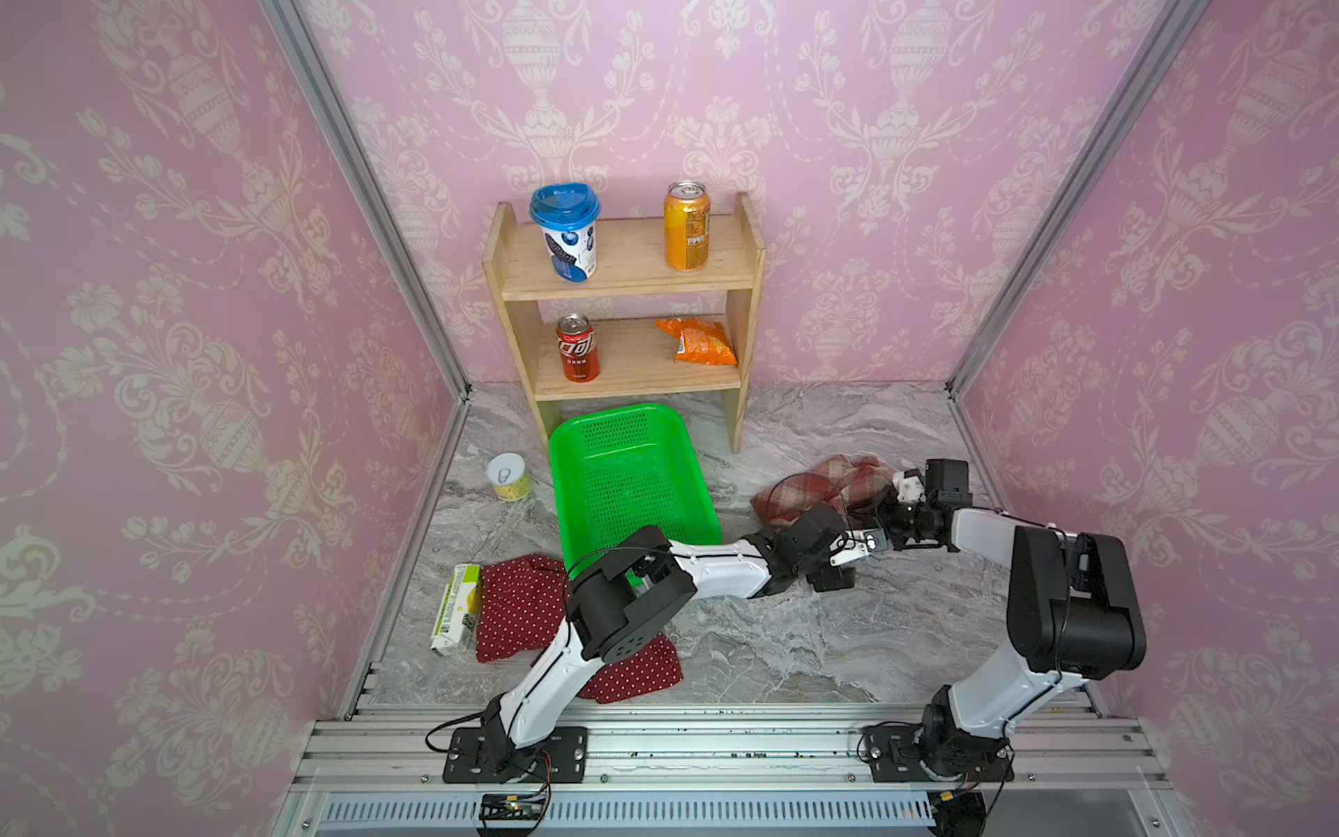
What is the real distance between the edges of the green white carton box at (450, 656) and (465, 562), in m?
0.150
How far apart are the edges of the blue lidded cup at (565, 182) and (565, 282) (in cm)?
13.3
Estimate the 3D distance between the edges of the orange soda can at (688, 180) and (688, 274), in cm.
12.5
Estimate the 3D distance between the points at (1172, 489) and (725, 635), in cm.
68.4
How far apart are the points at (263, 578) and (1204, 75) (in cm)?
141.3
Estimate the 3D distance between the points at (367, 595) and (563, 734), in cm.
44.2
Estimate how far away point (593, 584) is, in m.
0.562
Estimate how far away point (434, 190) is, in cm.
90.6
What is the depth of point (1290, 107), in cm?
58.9
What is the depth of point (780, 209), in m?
0.935
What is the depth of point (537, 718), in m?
0.613
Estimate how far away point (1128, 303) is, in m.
0.803
